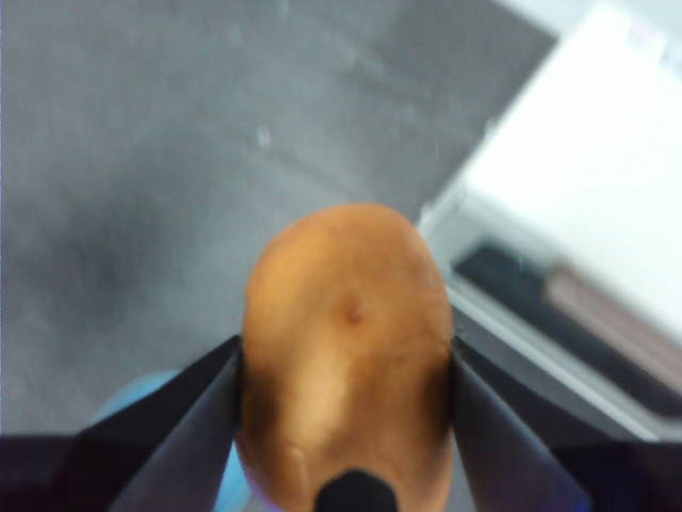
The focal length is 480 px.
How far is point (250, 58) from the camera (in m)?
0.527
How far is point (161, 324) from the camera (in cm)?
42.7
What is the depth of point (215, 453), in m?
0.104
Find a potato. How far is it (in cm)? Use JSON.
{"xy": [346, 333], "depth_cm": 10.2}
